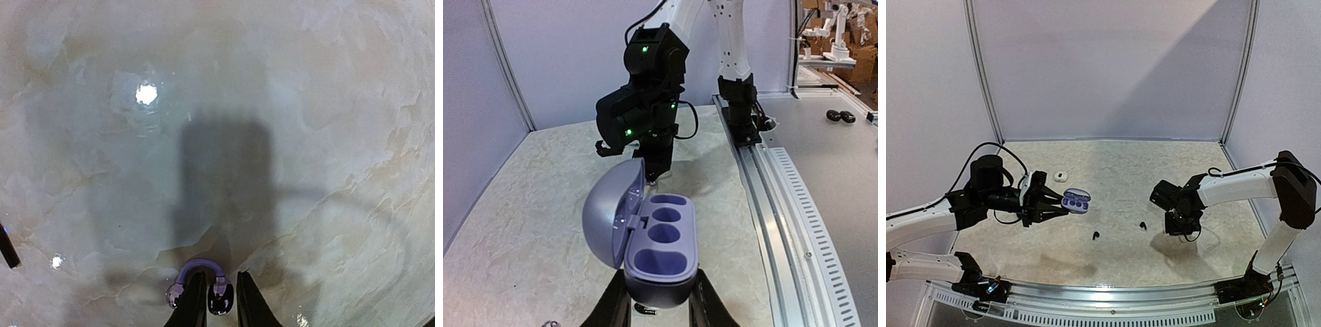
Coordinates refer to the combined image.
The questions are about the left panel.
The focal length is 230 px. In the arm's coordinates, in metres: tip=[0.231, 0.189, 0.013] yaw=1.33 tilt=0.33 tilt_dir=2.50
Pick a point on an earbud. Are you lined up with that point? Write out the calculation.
Earbud: pixel (199, 265)
Going straight down, the gripper lands at: (221, 282)
Error right in the image: about -0.009 m
Error up in the image: about 0.007 m
Image right, in the arm's axes = (cos(yaw), sin(yaw)) = (cos(1.33), sin(1.33)) = (0.238, 0.971)
Image up, in the arm's axes = (-sin(yaw), cos(yaw)) = (-0.971, 0.238)
Move = error right * image right + error up * image up = -0.009 * (0.238, 0.971) + 0.007 * (-0.971, 0.238) = (-0.009, -0.007) m
New position = tip + move = (0.231, 0.189) + (-0.009, -0.007) = (0.222, 0.182) m
Length of the move = sqrt((-0.009)^2 + (-0.007)^2) = 0.011 m
Lined up (within 0.02 m)? 0.011 < 0.02, so yes
